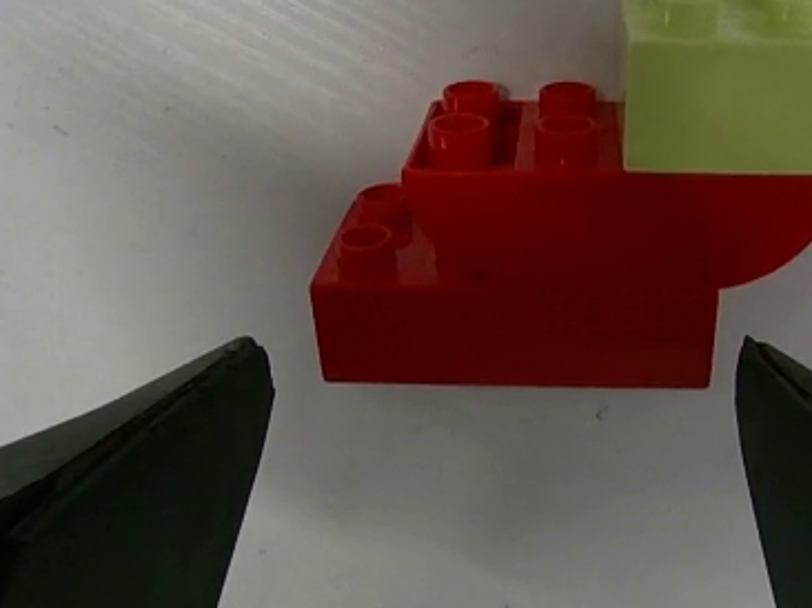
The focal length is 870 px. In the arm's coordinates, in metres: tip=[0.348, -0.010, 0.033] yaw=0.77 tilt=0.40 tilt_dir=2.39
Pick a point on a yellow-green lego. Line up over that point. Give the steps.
Yellow-green lego: pixel (742, 72)
Where the gripper would land: (500, 358)
Gap right in the image ≈ 0.035 m
Gap up in the image ≈ 0.053 m
Image right, in the arm's axes = (cos(yaw), sin(yaw)) = (cos(0.77), sin(0.77)) = (0.718, 0.696)
Image up, in the arm's axes = (-sin(yaw), cos(yaw)) = (-0.696, 0.718)
Move = gap right * image right + gap up * image up = 0.035 * (0.718, 0.696) + 0.053 * (-0.696, 0.718) = (-0.012, 0.062) m
New position = tip + move = (0.348, -0.010) + (-0.012, 0.062) = (0.336, 0.052) m
Distance to move = sqrt((-0.012)^2 + 0.062^2) = 0.063 m
Lined up already (within 0.02 m)? 0.063 >= 0.02, so no
